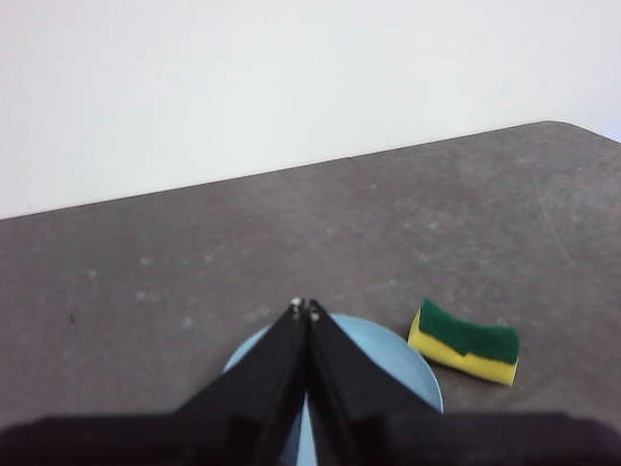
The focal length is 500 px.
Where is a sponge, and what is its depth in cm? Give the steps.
Pixel: (486, 352)
Endpoints: (457, 368), (472, 324)
Size in the image = sqrt((472 - 457)^2 + (368 - 324)^2) = 46 px
Actual size ≈ 4.6 cm
Depth = focal length * actual size / size in the image = 500 * 4.6 / 46 = 50.0 cm
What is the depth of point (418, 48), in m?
0.91
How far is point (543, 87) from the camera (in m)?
1.08
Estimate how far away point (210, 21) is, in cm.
74.6
